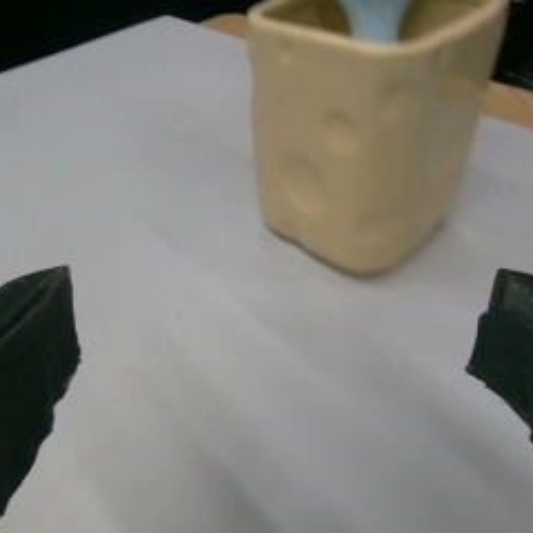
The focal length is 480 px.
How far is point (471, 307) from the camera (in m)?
0.216
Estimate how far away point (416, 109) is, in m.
0.171
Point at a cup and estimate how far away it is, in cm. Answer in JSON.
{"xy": [367, 123], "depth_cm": 17.6}
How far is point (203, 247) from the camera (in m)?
0.263
